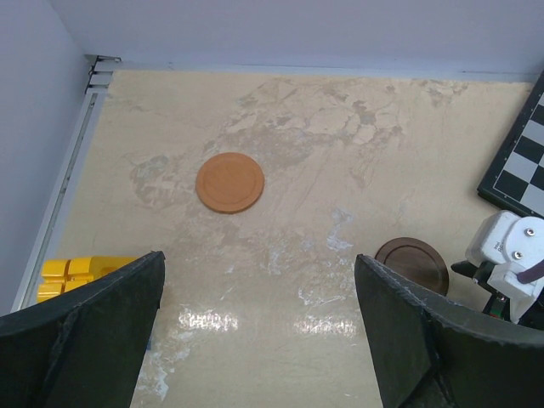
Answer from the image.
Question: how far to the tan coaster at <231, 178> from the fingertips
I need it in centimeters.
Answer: 30.4cm

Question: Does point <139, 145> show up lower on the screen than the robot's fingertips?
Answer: no

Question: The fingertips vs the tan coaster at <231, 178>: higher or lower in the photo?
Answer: lower

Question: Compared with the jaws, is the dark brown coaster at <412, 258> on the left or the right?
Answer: right

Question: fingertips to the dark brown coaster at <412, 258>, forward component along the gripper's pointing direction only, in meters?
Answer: 0.137m

